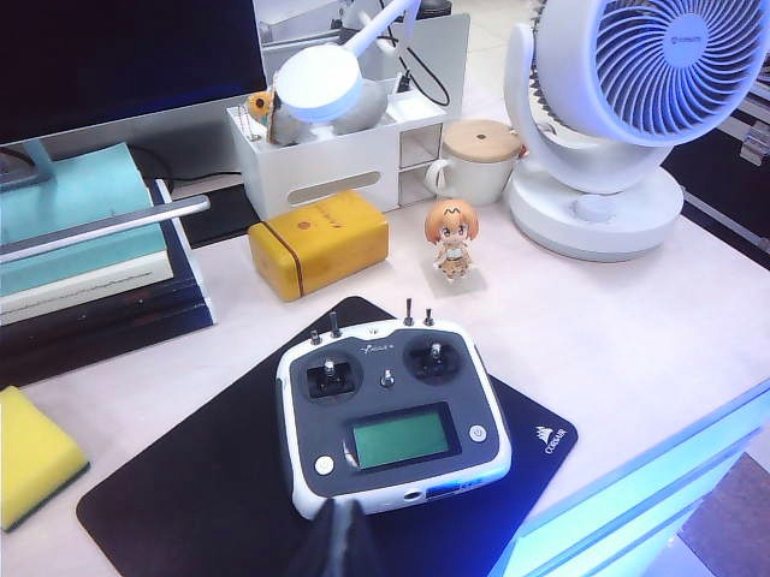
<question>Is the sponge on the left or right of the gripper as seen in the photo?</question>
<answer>left</answer>
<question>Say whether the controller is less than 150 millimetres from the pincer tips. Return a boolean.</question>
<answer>false</answer>
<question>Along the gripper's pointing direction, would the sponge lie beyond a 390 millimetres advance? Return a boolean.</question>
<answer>false</answer>
